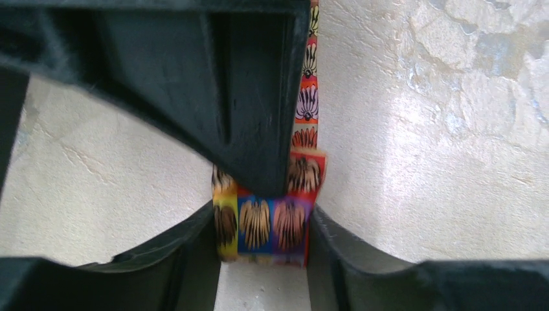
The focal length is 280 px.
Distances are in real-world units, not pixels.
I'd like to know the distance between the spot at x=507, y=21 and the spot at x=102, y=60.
about 20.0 cm
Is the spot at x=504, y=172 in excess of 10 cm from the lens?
yes
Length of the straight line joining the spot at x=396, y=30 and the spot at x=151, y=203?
about 17.3 cm
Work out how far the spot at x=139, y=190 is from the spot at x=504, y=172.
about 20.6 cm
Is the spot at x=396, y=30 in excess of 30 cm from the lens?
no
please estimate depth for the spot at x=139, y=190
about 16.4 cm
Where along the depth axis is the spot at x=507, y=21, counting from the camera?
about 15.5 cm
